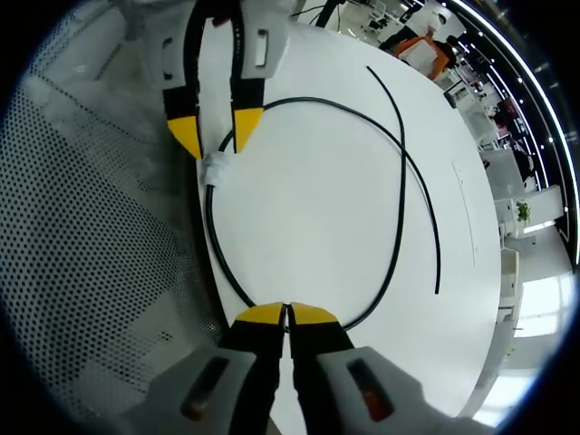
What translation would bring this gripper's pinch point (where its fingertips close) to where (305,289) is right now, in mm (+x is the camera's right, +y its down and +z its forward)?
(11, 4, 48)

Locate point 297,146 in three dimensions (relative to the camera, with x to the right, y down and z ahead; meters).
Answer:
(0.008, -0.082, 0.202)

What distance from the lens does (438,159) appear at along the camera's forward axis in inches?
12.54

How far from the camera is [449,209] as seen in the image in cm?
29.3

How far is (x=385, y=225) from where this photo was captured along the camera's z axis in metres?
0.220

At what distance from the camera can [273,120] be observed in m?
0.199

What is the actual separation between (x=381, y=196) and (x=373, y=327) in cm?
16.6

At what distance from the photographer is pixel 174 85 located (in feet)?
0.244

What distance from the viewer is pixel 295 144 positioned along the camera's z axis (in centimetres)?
20.2

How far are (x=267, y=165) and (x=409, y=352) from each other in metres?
0.333

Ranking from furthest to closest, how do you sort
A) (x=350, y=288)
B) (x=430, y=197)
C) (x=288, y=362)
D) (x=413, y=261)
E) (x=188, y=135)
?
(x=430, y=197), (x=413, y=261), (x=350, y=288), (x=288, y=362), (x=188, y=135)

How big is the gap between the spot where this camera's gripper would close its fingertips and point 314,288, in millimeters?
55

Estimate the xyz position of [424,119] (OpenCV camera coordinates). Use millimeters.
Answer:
(340, -256, 346)

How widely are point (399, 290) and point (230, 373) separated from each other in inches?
9.24

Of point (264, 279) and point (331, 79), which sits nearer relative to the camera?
point (264, 279)

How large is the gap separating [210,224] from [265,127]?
12.1cm

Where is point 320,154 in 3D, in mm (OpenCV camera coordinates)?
(35, -75, 209)

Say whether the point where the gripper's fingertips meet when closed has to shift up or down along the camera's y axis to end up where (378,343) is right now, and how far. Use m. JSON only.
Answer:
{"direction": "down", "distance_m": 0.094}

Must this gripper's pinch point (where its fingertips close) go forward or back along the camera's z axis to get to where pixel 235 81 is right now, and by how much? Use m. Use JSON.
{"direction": "back", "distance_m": 0.035}

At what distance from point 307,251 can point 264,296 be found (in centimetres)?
5.9

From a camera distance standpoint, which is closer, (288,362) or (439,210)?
(288,362)

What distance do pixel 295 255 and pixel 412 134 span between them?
0.337 m

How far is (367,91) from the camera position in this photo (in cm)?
27.9

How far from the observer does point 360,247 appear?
201mm

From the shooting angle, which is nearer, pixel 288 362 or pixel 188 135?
pixel 188 135

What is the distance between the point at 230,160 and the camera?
0.574 feet

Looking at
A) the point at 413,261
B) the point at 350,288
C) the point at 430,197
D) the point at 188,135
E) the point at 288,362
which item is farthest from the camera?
the point at 430,197
